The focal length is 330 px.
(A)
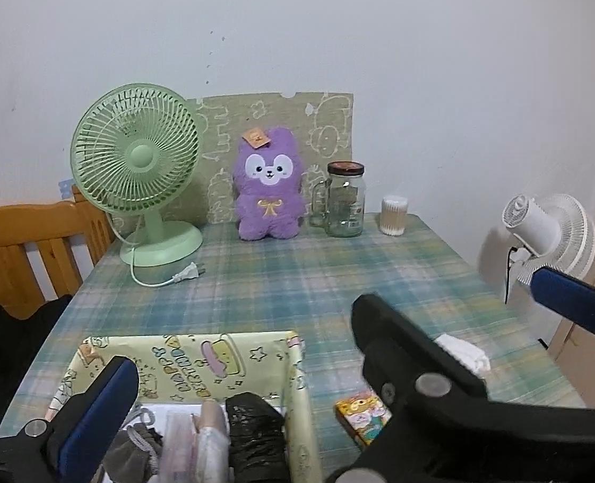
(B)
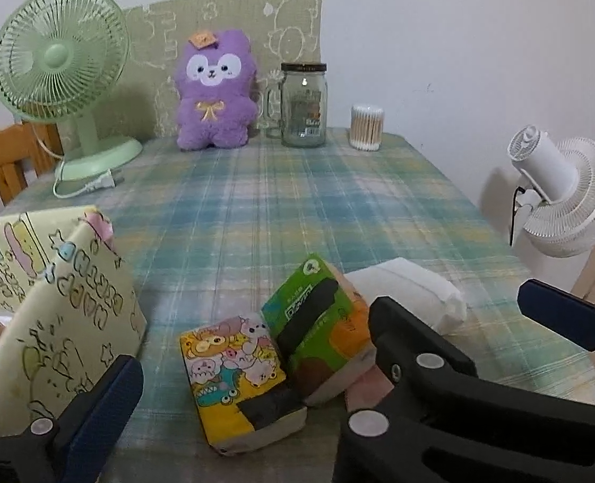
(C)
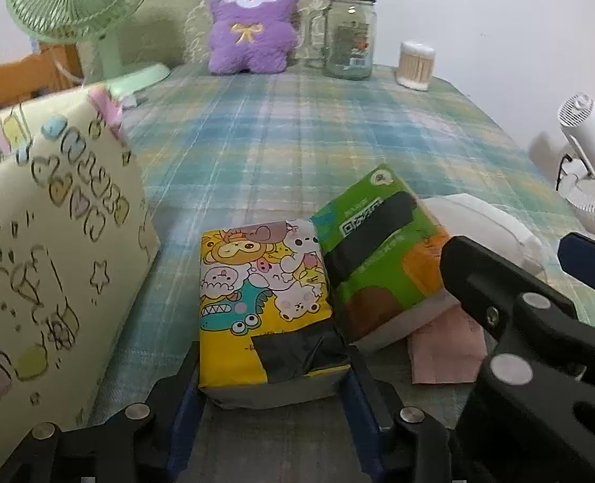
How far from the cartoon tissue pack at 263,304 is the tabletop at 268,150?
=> 17.6 centimeters
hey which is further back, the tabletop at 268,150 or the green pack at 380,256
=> The tabletop
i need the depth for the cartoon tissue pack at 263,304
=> 11.3 centimeters
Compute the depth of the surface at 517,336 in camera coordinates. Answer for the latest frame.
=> 5.2 centimeters
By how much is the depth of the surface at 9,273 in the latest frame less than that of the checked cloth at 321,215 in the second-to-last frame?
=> 27.6 centimeters
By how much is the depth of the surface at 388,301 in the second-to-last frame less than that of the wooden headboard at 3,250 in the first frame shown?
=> 51.0 centimeters
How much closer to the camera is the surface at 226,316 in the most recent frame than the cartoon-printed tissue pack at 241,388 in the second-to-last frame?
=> 4.0 centimeters
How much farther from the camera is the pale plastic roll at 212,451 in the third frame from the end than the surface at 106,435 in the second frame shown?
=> 14.3 centimeters
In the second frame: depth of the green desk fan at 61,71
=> 31.5 centimeters
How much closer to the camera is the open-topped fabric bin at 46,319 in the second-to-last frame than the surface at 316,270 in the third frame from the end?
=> 43.7 centimeters
